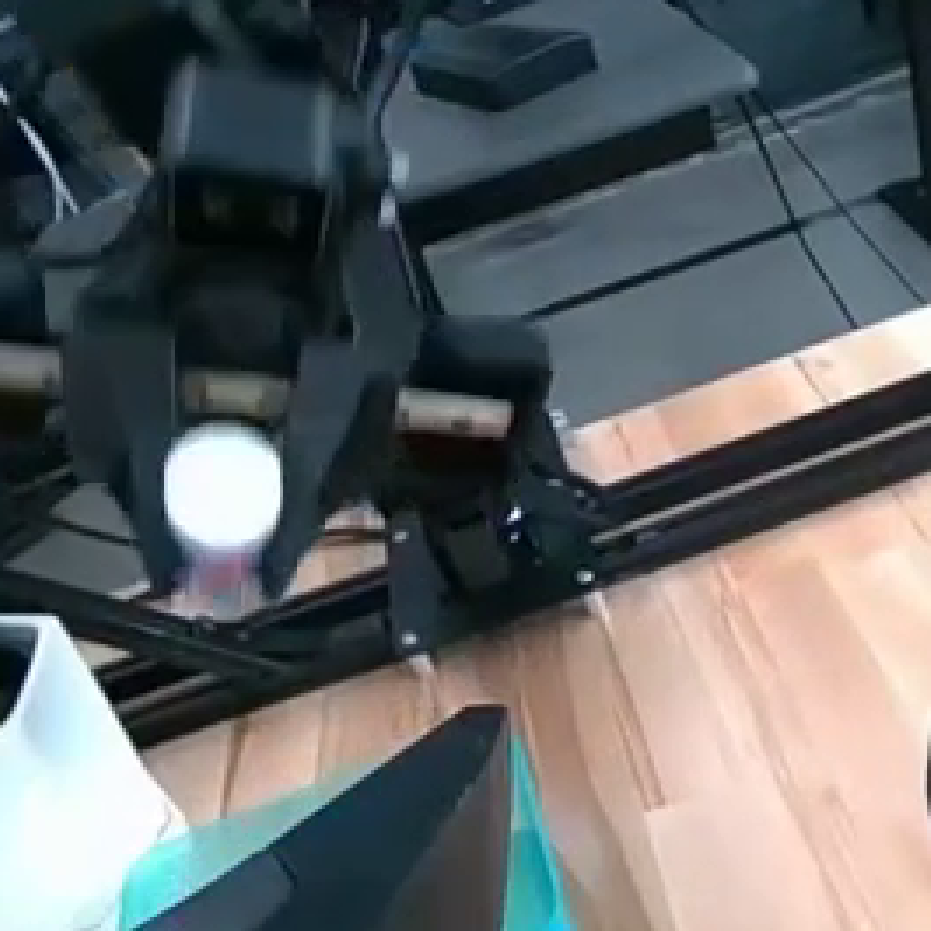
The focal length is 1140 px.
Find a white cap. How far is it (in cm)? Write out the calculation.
Pixel: (222, 470)
Edge pixels: (166, 490), (281, 490)
Apparent span = 281 - 166 = 115 px
True span ≈ 2.7 cm
Distance = focal length × true span / apparent span = 1140 × 2.7 / 115 = 26.8 cm
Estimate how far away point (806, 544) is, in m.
0.65
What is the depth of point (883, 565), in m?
0.61
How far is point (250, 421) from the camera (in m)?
0.30
